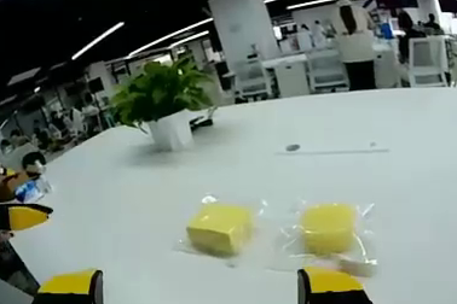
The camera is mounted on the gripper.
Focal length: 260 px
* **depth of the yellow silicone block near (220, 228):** 36.8 centimeters
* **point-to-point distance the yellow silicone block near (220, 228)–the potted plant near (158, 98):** 54.4 centimeters
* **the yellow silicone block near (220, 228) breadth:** 9.8 centimeters
